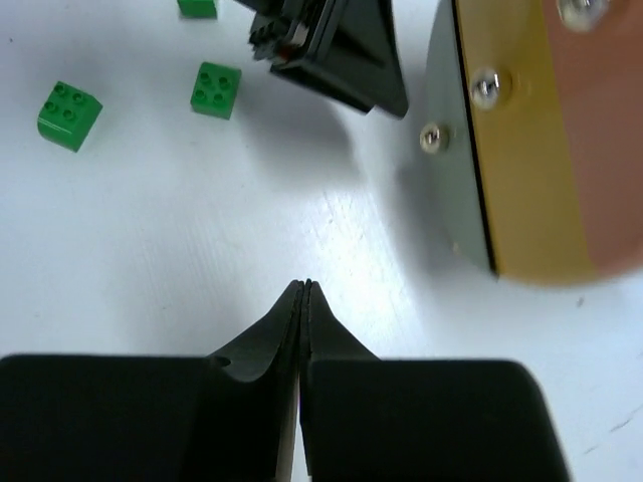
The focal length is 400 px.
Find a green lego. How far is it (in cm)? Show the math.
Position in the image: (70, 110)
Endpoints: (55, 141), (80, 90)
Apparent size = sqrt((80 - 55)**2 + (141 - 90)**2) = 57 px
Physical size ~ 4.9 cm
Distance = focal length * physical size / apparent size = 400 * 4.9 / 57 = 34.4 cm
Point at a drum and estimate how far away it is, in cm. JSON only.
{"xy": [532, 135], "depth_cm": 20.4}
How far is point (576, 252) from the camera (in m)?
0.18
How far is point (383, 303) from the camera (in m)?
0.34
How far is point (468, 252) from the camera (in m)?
0.29
